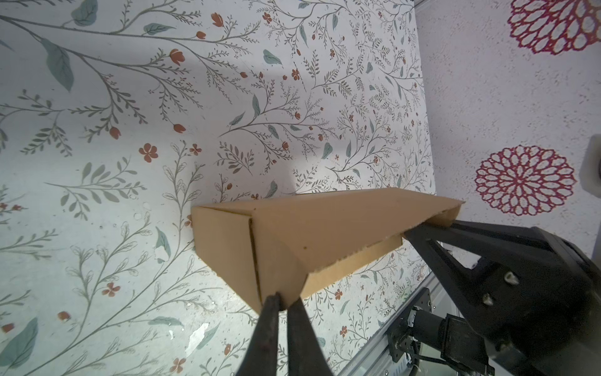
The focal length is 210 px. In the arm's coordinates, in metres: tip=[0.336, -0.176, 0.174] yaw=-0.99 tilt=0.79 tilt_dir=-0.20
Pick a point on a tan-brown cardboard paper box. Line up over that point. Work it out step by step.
Tan-brown cardboard paper box: at (245, 235)
Going straight down, the gripper lands at: (253, 281)
Error right in the picture ~ -0.004 m
Error up in the picture ~ 0.024 m
Picture right, in the arm's axes = (cos(yaw), sin(yaw)) = (cos(-0.99), sin(-0.99)) = (0.549, -0.836)
Picture up, in the arm's axes = (-sin(yaw), cos(yaw)) = (0.836, 0.549)
Move = error right * picture right + error up * picture up = -0.004 * (0.549, -0.836) + 0.024 * (0.836, 0.549) = (0.018, 0.017) m
Goal = tip + move = (0.336, -0.176) + (0.018, 0.017) = (0.354, -0.159) m
Length of the move = sqrt(0.018**2 + 0.017**2) = 0.025 m
Lined up before the move (within 0.02 m)? 0.025 >= 0.02, so no
